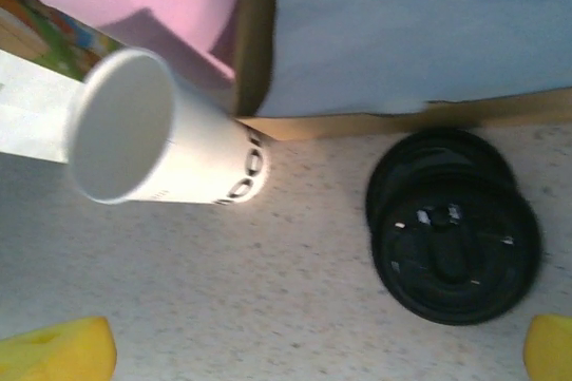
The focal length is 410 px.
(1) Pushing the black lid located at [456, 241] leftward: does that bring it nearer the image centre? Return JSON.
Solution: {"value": "yes"}
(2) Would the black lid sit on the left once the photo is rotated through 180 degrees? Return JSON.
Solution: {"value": "yes"}
